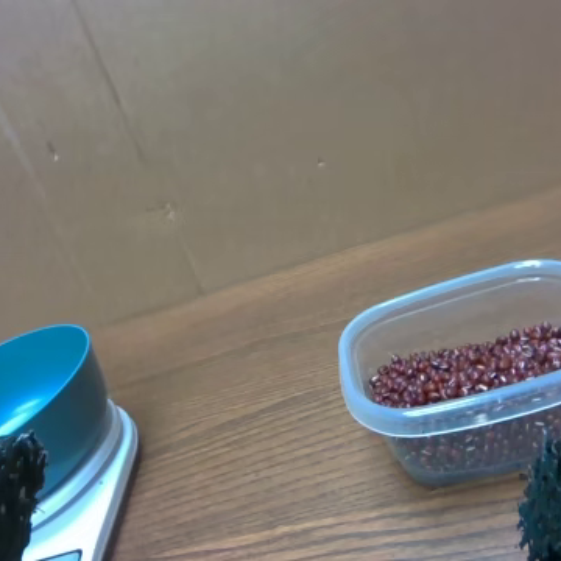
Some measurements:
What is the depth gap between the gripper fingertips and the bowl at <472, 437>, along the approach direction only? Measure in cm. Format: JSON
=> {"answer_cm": 13.1}
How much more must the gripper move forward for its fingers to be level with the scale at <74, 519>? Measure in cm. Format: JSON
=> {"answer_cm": 16.7}
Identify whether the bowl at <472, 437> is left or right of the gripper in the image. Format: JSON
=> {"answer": "right"}
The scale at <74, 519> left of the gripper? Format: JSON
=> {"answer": true}
